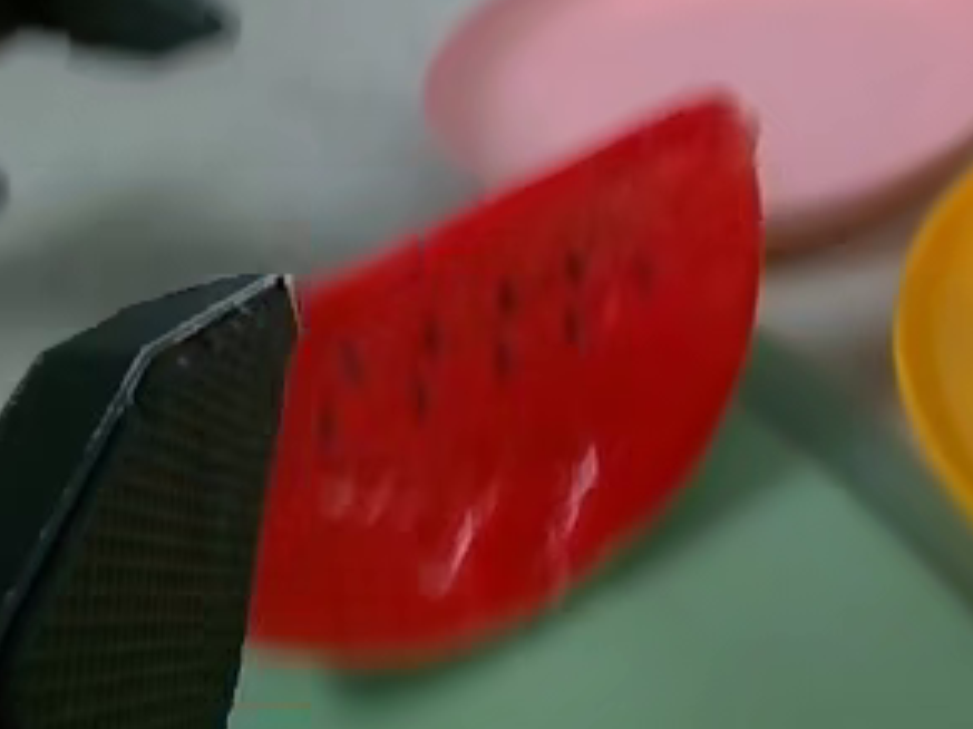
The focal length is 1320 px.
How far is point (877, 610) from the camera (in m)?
0.25
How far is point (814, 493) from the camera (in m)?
0.27
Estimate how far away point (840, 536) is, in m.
0.26
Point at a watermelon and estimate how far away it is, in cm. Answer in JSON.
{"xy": [509, 389], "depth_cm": 26.2}
